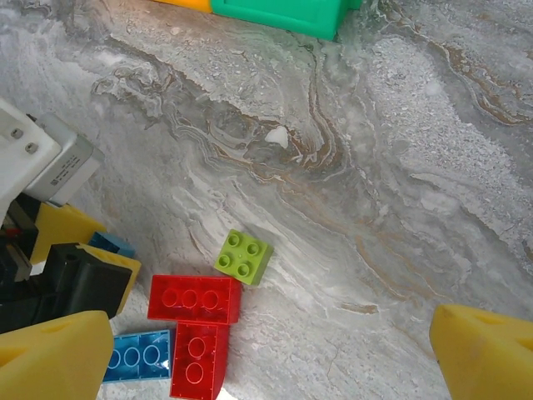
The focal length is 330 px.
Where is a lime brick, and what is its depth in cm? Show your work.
Location: (243, 257)
Edges: (222, 248), (266, 268)
Span in the image = sqrt((266 - 222)**2 + (268 - 248)**2) = 48 px
Real span ~ 3.6 cm
Depth = focal length * real span / span in the image = 330 * 3.6 / 48 = 24.8 cm
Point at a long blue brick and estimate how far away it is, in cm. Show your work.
Location: (137, 356)
Edges: (136, 333), (140, 379)
Span in the image = sqrt((140 - 136)**2 + (379 - 333)**2) = 46 px
Real span ~ 3.2 cm
Depth = focal length * real span / span in the image = 330 * 3.2 / 46 = 23.0 cm
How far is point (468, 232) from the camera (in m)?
0.218
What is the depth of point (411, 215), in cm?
23.1
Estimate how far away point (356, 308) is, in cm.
22.3
